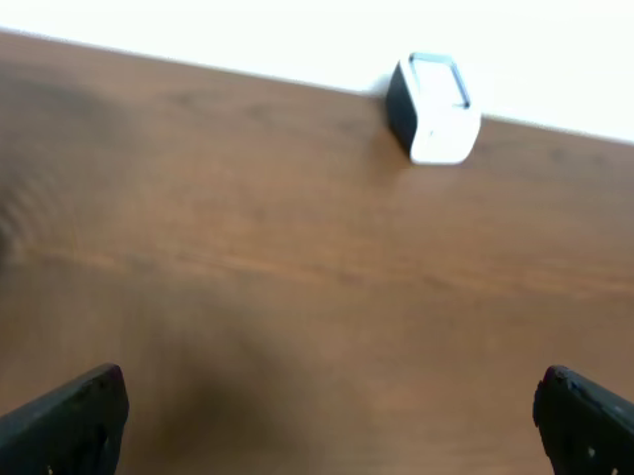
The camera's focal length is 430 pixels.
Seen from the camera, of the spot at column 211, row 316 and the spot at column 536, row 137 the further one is the spot at column 536, row 137.
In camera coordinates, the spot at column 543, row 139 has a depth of 645mm.
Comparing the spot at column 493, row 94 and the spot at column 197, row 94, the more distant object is the spot at column 493, row 94.
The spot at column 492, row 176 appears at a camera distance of 531mm.
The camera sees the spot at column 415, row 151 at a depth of 493mm.
